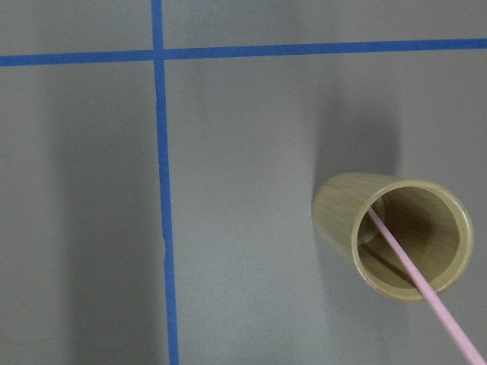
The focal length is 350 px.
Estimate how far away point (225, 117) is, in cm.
34.7
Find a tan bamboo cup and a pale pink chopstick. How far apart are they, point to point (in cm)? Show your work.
Tan bamboo cup: at (427, 218), depth ≈ 27.3 cm
Pale pink chopstick: at (421, 283), depth ≈ 23.0 cm
Offset in the image plane ≈ 4.6 cm
Depth offset = 27.3 - 23.0 = 4.3 cm
Total distance = √(offset in the image plane² + depth offset²) = √(4.6² + 4.3²) = 6.3 cm
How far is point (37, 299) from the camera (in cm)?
35.7
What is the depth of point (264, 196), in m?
0.35
